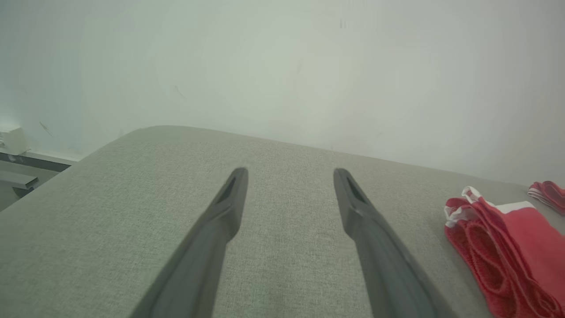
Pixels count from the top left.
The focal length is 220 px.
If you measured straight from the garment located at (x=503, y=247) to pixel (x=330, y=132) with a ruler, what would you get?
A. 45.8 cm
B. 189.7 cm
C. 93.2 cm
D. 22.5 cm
A
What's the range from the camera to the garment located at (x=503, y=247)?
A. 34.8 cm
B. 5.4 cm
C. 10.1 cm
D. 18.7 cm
D
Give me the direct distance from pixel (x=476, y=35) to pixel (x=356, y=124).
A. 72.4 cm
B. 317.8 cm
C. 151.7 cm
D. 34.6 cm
D
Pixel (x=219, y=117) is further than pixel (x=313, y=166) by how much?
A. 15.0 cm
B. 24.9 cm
B
